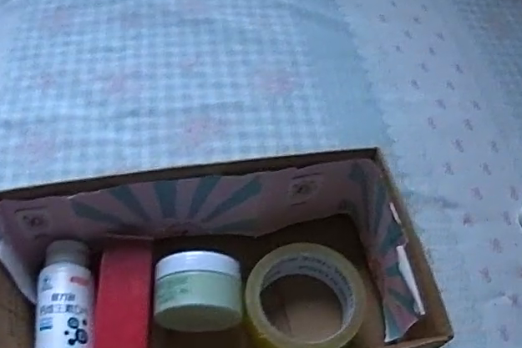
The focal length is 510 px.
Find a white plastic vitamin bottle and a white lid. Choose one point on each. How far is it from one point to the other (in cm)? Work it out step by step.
White plastic vitamin bottle: at (64, 293), depth: about 36.1 cm
White lid: at (190, 259), depth: about 37.1 cm
Difference across the image: about 10.0 cm
Depth difference = 37.1 - 36.1 = 1.0 cm
Total distance = sqrt(difference across the image^2 + depth difference^2) = sqrt(10.0^2 + 1.0^2) = 10.0 cm
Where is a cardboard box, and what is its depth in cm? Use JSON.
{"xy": [338, 199], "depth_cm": 44.6}
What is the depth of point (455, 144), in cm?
53.0
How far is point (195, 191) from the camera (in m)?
0.390
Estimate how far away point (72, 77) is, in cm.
52.5
